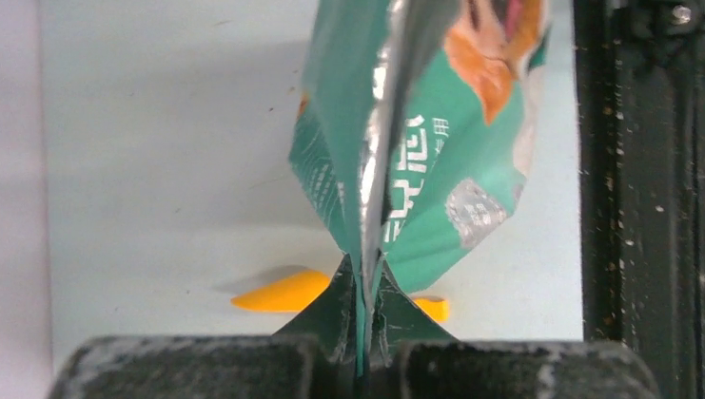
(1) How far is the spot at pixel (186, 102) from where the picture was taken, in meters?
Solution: Around 0.534 m.
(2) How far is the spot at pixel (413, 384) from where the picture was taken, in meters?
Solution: Around 0.035 m.
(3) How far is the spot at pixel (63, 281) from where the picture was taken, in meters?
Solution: Around 0.604 m.
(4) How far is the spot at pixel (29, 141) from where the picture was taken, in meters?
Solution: Around 0.602 m.
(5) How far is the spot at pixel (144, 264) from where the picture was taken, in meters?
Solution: Around 0.555 m.
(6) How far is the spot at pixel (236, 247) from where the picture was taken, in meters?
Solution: Around 0.506 m.
